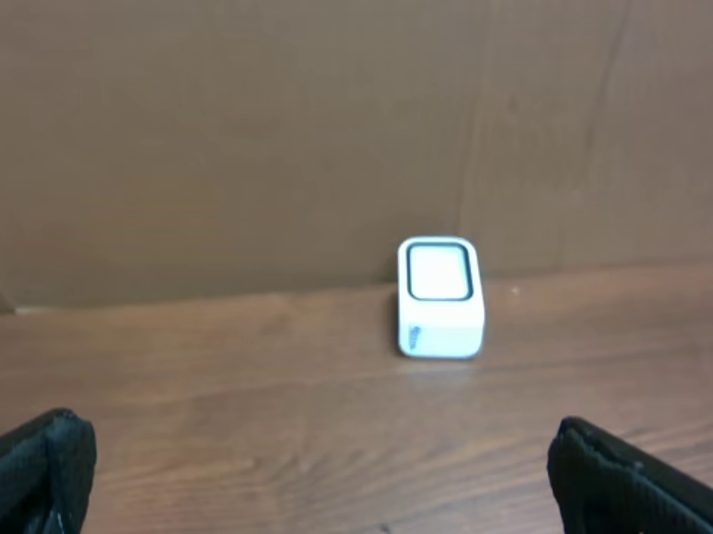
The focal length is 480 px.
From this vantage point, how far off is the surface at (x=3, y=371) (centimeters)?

~54.1 cm

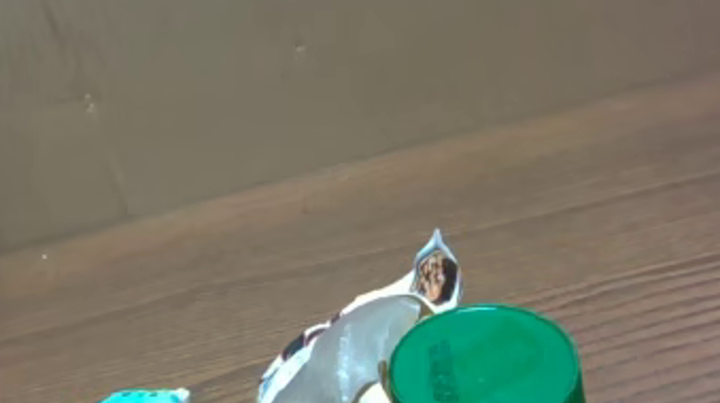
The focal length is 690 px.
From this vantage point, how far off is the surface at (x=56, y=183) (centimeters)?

~60.7 cm

